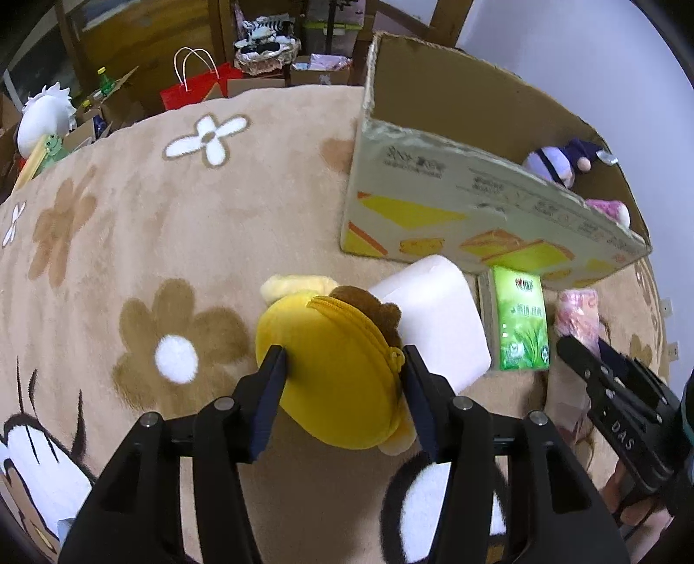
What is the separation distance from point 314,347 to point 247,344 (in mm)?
76

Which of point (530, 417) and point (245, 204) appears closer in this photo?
point (530, 417)

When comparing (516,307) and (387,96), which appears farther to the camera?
(387,96)

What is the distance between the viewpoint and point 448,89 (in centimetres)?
16.9

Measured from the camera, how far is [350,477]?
0.14 m

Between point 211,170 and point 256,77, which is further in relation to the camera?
point 256,77

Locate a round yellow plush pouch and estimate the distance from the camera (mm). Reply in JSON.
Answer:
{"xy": [334, 369], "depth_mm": 106}

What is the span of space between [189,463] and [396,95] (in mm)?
325

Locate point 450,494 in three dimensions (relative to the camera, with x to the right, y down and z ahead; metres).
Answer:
(0.024, 0.046, 0.042)

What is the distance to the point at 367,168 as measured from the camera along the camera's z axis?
4.11 inches

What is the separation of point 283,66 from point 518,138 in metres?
1.01

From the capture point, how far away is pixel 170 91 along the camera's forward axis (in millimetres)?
468

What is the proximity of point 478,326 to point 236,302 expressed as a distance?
15.0cm

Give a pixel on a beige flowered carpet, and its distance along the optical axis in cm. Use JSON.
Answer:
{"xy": [269, 182], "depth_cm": 20.4}

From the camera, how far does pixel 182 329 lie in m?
0.16

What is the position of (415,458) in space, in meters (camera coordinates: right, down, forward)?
(0.048, 0.116, 0.146)

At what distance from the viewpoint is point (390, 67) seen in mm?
160

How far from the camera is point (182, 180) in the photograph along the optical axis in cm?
19.8

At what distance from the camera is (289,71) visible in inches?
31.49
